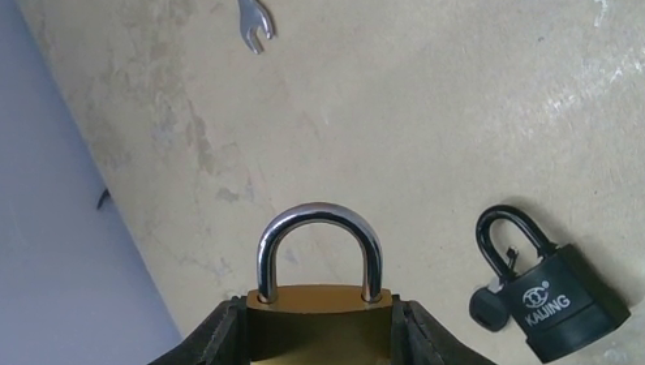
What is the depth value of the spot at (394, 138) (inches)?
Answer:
approx. 14.7 inches
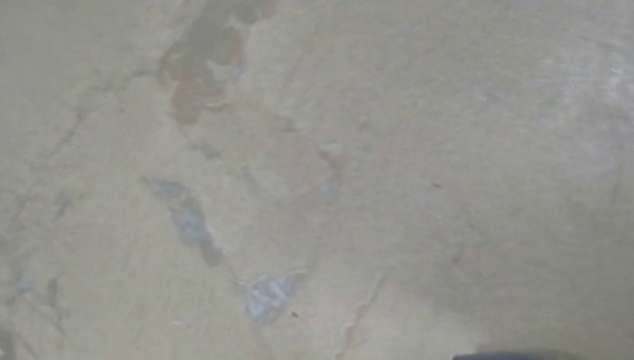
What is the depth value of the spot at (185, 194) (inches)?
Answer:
approx. 9.4 inches
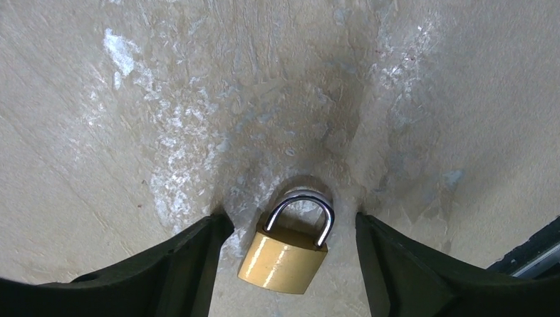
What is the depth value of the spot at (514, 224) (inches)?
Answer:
approx. 5.9 inches
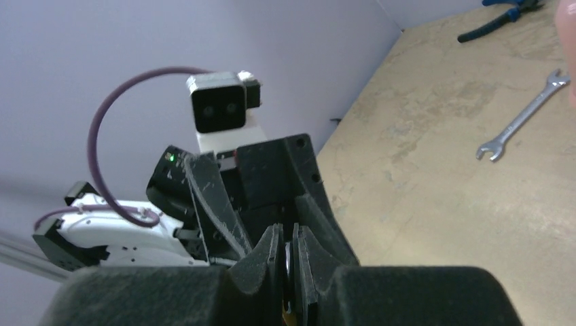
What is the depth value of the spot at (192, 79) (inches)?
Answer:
approx. 8.9 inches
